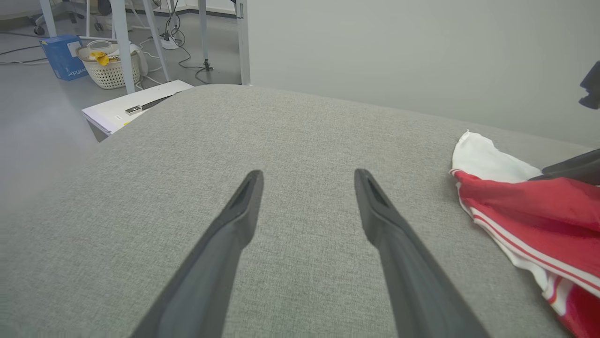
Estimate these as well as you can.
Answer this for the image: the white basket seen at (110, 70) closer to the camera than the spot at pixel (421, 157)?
nope

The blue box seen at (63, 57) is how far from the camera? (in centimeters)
The depth is 95.8 centimeters.

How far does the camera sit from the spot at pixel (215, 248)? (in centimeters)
7.0 centimeters.

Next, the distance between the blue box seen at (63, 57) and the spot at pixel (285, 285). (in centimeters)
Close to 142.7 centimeters.

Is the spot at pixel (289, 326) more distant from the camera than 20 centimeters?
nope

